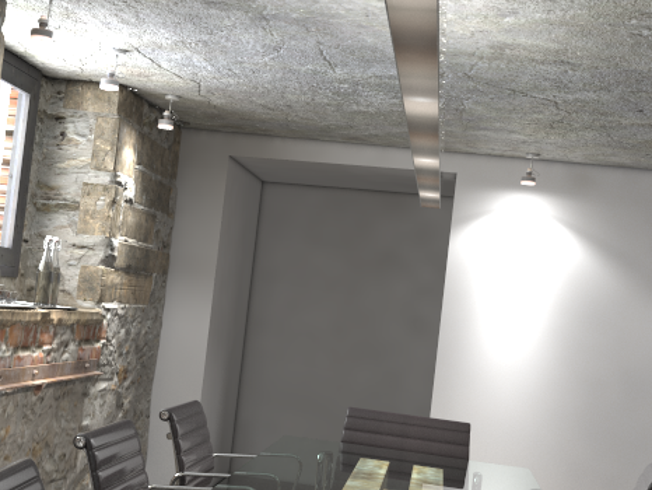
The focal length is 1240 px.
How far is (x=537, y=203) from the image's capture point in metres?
6.96

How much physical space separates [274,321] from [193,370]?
143 cm

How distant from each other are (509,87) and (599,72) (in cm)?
51

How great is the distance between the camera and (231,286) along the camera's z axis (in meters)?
7.70

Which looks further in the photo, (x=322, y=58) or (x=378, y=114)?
(x=378, y=114)

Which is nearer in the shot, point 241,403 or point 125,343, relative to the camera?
point 125,343

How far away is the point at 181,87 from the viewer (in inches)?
227

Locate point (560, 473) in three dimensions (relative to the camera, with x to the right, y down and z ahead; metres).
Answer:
(1.26, 1.24, 6.87)

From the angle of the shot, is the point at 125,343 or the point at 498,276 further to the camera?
the point at 498,276

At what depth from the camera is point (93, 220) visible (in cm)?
581

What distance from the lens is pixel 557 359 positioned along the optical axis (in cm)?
690

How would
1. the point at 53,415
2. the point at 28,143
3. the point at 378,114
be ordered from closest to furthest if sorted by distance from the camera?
1. the point at 53,415
2. the point at 28,143
3. the point at 378,114

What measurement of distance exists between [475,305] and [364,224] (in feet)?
5.33

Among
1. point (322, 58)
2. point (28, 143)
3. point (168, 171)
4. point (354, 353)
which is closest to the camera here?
point (322, 58)

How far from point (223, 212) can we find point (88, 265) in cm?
148

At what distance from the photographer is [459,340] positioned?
6.96 m

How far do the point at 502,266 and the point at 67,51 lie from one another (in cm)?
290

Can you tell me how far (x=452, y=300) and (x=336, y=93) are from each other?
1.88 meters

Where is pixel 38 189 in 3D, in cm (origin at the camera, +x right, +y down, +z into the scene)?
(-137, -26, 581)

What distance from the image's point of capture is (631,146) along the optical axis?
618 cm

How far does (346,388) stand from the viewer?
8358 mm

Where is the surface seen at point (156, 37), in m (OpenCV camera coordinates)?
(-0.64, -0.78, 4.65)

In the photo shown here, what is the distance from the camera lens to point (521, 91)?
16.6ft
